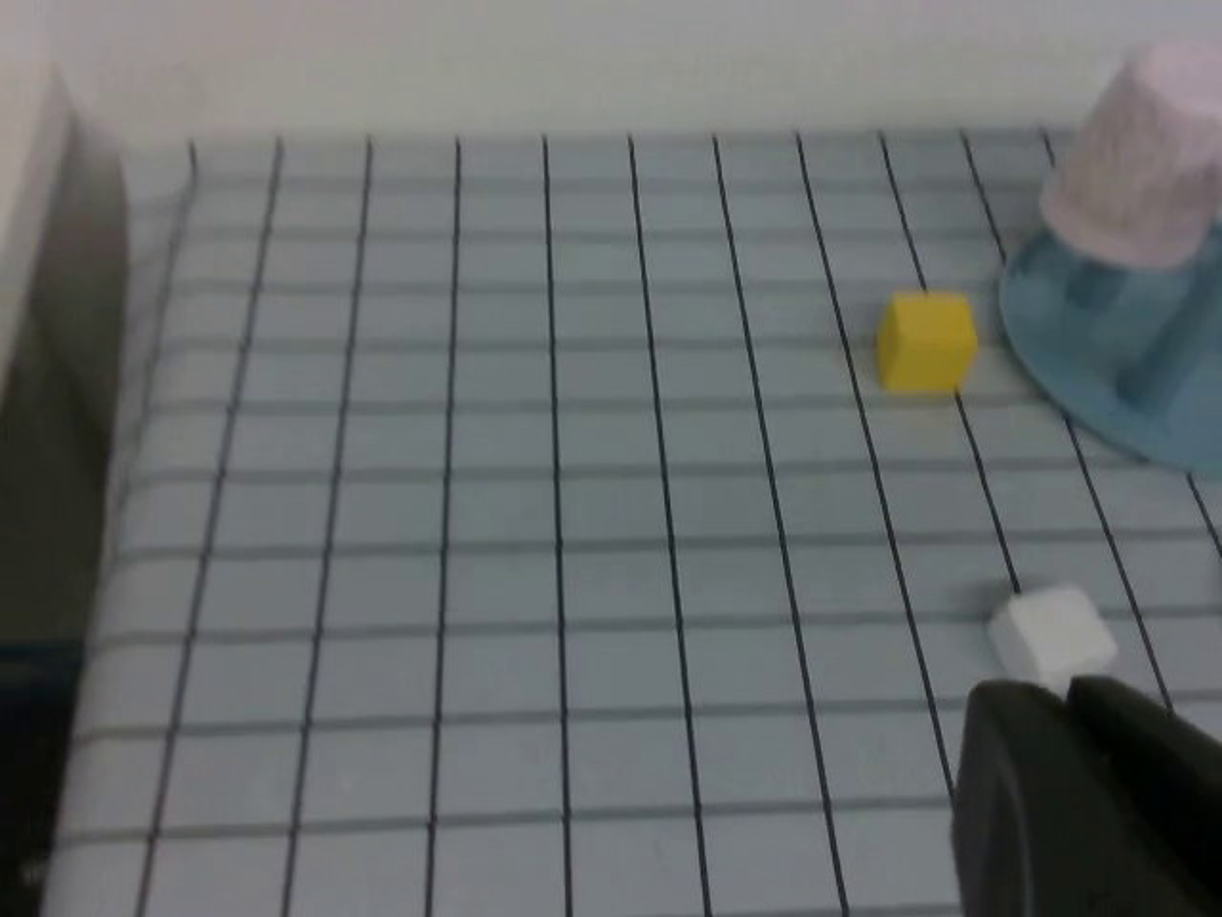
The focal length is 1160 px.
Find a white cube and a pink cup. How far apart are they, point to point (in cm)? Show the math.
White cube: at (1051, 635), depth ≈ 51.2 cm
Pink cup: at (1131, 199), depth ≈ 58.4 cm
Offset across the image ≈ 21.8 cm
Depth offset = 58.4 - 51.2 = 7.2 cm
Distance = √(offset across the image² + depth offset²) = √(21.8² + 7.2²) = 23.0 cm
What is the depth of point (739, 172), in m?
0.756
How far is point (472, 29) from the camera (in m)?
0.658
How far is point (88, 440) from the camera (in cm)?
85.7
